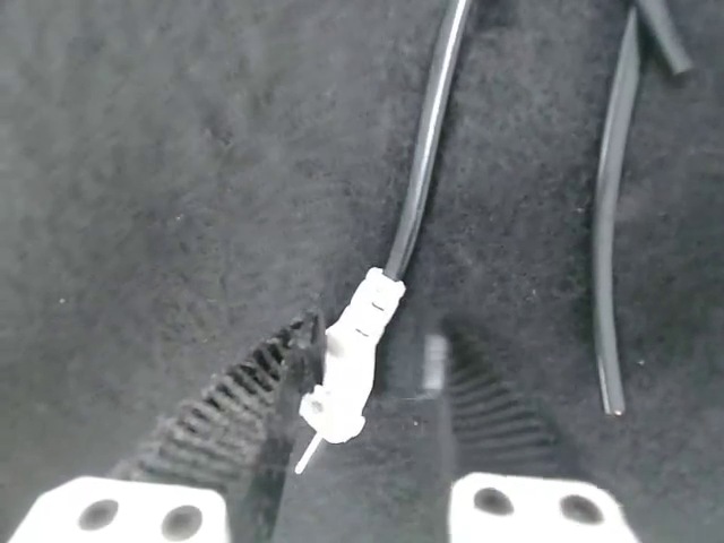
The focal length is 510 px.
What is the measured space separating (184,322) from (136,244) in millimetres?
22

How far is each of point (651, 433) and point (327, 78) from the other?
11.1 cm

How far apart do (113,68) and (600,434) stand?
136mm

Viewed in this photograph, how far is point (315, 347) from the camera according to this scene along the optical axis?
11.3 centimetres

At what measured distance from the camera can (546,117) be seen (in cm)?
9.9

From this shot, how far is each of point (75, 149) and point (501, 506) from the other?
0.348 ft

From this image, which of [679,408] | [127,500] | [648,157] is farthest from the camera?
[679,408]

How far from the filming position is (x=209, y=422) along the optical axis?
91 mm

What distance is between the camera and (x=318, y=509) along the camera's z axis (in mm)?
144

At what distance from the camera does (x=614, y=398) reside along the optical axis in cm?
11.6

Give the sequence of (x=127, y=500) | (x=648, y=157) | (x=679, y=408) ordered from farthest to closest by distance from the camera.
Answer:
(x=679, y=408) → (x=648, y=157) → (x=127, y=500)

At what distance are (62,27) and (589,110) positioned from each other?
10.3cm

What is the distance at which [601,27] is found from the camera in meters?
0.09

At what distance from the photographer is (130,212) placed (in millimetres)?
114

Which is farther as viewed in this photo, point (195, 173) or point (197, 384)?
point (197, 384)

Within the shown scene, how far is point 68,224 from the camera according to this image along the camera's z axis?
117 millimetres

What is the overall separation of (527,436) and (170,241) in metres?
0.08

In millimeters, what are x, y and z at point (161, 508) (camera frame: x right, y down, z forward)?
(-27, 34, 73)

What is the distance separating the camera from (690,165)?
0.10 metres

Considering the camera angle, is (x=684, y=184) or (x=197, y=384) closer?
(x=684, y=184)

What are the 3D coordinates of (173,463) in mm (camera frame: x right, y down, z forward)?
(-29, 32, 82)

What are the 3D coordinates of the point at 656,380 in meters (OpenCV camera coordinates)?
(0.069, 0.027, 0.118)

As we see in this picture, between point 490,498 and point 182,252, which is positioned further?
point 182,252
